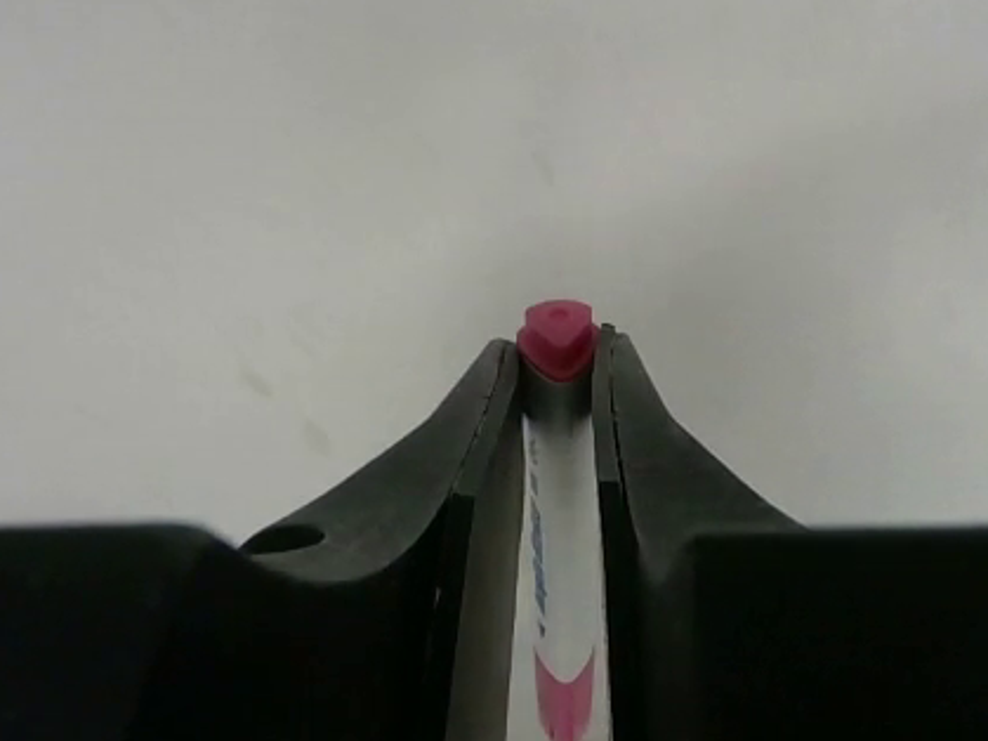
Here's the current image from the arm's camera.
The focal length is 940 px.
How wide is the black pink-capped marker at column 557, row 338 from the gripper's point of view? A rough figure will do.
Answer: Approx. 1 cm
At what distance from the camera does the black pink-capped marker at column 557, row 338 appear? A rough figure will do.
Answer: Approx. 14 cm
